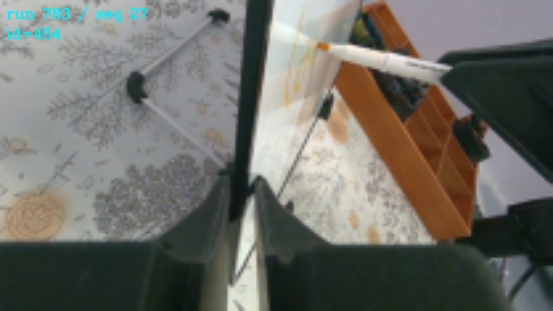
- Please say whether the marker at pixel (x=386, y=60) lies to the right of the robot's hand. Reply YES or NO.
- YES
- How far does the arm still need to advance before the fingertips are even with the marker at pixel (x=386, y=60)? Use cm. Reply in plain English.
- 5.3 cm along the approach axis.
